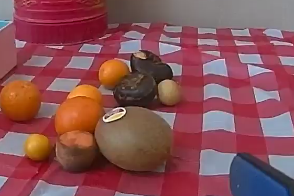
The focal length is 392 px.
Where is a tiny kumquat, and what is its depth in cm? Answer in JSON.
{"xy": [36, 146], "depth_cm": 28.1}
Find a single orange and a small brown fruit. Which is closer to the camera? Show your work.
Single orange: pixel (21, 99), depth ≈ 33.4 cm
Small brown fruit: pixel (77, 151), depth ≈ 26.4 cm
Compare the depths: 26.4 < 33.4
Closer to the camera: small brown fruit
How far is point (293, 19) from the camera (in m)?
0.611
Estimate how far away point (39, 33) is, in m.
0.548
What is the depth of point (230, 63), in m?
0.449
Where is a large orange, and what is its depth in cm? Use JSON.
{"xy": [78, 116], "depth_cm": 29.0}
